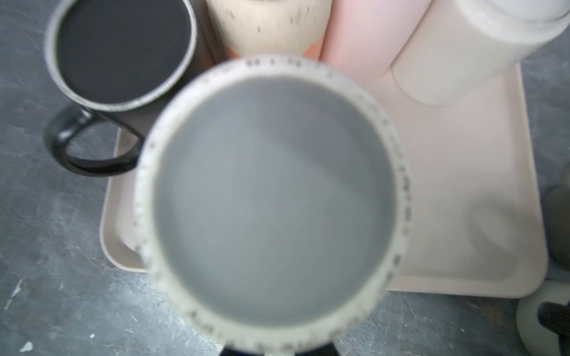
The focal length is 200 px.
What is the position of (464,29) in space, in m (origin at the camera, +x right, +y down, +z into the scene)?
(0.126, -0.093, 0.134)

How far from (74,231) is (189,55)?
0.20 metres

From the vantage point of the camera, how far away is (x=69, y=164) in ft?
0.41

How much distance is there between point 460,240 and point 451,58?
0.14 metres

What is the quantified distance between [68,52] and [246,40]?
94mm

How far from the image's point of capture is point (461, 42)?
0.461 ft

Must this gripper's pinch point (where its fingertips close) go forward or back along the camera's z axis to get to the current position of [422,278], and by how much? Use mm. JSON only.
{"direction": "forward", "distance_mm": 80}

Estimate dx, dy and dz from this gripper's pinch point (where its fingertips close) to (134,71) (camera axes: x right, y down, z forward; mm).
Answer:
(-73, -101, 8)

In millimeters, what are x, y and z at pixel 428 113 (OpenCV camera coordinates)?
(151, -60, 200)

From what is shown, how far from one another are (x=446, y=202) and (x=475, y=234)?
0.116ft

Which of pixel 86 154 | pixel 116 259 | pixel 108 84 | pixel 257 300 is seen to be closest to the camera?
pixel 257 300

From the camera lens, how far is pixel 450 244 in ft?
0.59

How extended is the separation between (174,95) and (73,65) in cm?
5.3

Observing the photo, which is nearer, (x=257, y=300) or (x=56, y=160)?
(x=257, y=300)

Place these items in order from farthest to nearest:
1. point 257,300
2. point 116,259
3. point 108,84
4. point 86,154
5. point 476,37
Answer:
point 86,154 > point 116,259 > point 476,37 > point 108,84 > point 257,300

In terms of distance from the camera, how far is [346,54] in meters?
0.17

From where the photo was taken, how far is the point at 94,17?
0.352ft

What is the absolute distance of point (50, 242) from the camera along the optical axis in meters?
0.18

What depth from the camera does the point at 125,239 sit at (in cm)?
18.1

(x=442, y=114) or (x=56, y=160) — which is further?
(x=442, y=114)

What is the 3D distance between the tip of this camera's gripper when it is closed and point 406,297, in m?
0.15

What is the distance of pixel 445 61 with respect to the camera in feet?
0.51

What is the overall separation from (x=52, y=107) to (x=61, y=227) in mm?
116

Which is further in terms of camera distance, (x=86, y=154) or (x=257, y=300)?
(x=86, y=154)

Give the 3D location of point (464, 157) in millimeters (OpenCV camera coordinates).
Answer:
(180, -18, 192)

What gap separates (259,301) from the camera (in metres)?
0.06

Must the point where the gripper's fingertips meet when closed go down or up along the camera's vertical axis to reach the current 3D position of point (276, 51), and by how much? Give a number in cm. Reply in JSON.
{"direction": "up", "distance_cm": 12.8}
